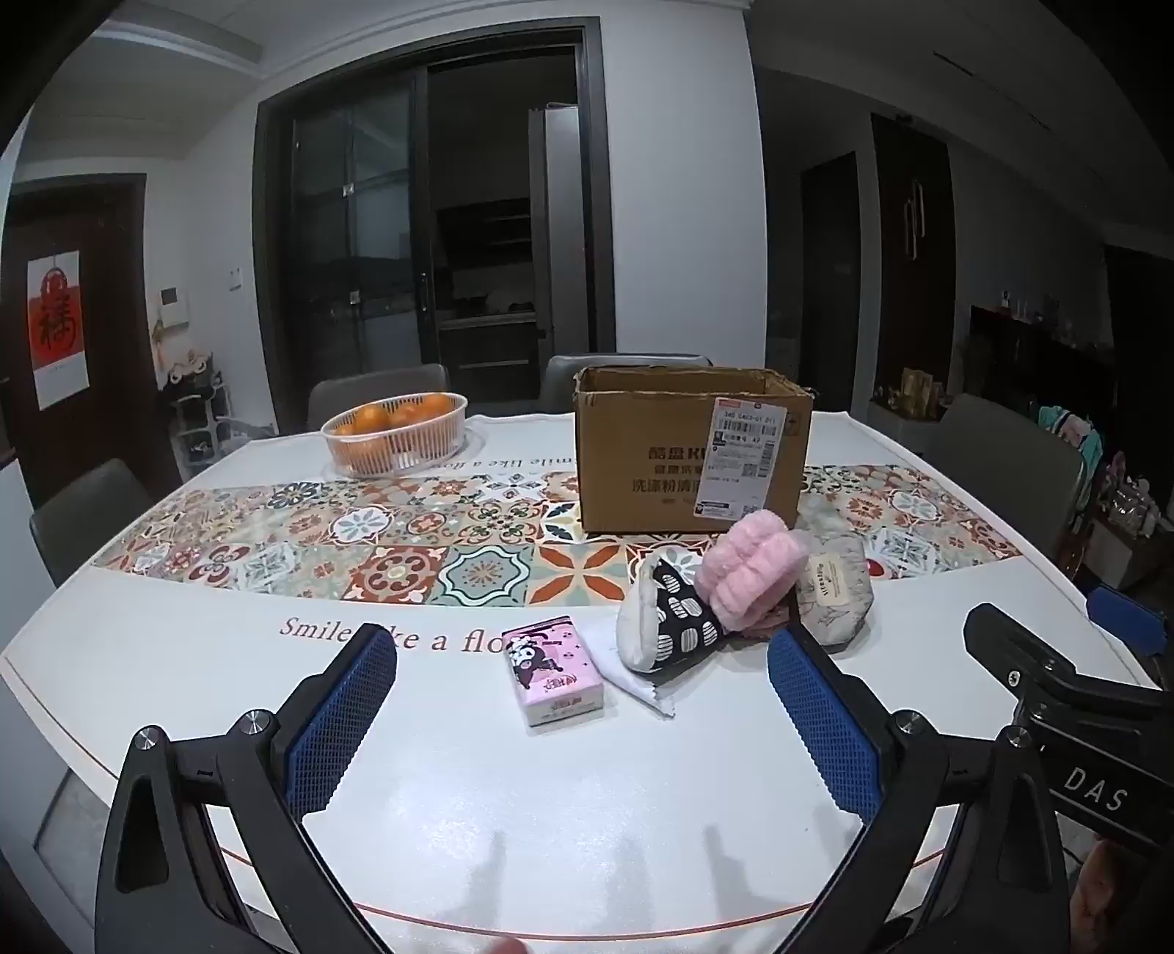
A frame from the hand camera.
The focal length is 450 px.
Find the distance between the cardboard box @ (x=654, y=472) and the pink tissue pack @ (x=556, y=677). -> roughly 23.3cm
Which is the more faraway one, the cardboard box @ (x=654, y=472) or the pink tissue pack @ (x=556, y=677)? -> the cardboard box
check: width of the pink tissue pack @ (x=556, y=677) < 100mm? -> yes
